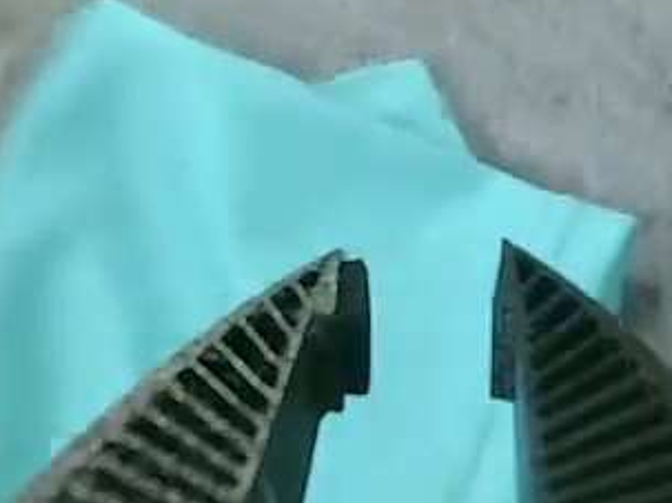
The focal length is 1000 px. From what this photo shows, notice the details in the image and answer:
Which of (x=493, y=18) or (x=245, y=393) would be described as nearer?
(x=245, y=393)

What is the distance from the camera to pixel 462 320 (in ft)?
0.749

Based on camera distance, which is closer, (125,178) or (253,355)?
(253,355)

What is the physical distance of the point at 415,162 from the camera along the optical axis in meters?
0.235

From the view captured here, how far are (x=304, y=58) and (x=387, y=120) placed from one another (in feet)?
0.096

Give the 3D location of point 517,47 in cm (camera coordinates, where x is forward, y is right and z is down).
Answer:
(24.4, 4.5, -5.1)

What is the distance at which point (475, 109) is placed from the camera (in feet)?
0.796

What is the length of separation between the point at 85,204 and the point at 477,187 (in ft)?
0.311

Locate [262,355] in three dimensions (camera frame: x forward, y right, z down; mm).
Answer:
(116, -8, 12)

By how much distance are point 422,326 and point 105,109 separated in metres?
0.095

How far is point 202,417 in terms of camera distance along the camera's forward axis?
0.106 m

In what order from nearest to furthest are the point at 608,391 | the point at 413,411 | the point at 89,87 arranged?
the point at 608,391 < the point at 413,411 < the point at 89,87

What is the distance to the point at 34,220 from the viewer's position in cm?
25.0

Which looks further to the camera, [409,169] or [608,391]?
[409,169]

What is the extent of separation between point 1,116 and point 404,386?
0.124 metres

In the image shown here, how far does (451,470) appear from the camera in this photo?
22.3 centimetres

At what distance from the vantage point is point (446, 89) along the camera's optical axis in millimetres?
245

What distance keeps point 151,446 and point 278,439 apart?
0.013m

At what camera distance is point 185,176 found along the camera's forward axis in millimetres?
243

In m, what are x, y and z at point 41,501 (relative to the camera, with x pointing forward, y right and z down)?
(0.096, -0.027, 0.023)

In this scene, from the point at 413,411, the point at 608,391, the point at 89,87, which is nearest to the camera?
the point at 608,391

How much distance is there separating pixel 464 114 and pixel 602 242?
0.047 meters

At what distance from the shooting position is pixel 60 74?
25.6 cm
